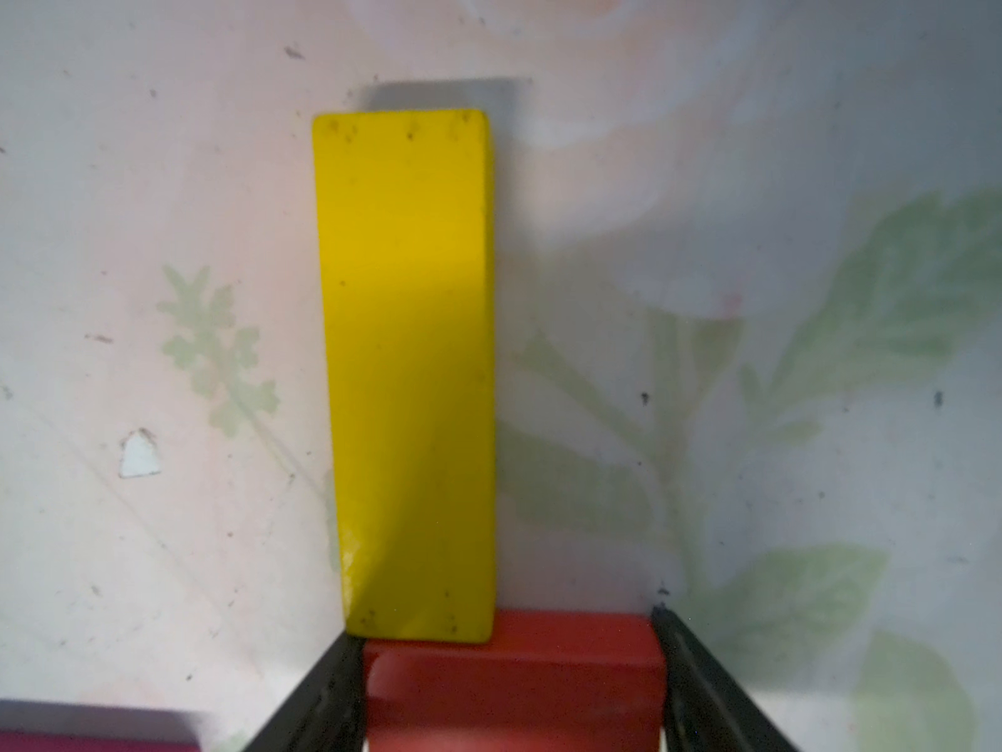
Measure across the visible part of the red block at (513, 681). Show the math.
True span ≈ 5.8 cm
Edges: (367, 681), (665, 681)
Span in the image = 665 - 367 = 298 px
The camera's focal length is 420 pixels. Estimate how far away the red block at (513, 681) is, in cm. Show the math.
Depth = focal length × true span / span in the image = 420 × 5.8 / 298 = 8.2 cm
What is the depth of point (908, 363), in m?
0.08
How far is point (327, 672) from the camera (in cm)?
7.7
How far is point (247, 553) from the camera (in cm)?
10.0
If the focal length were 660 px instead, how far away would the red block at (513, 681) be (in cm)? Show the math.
Depth = focal length × true span / span in the image = 660 × 5.8 / 298 = 12.8 cm
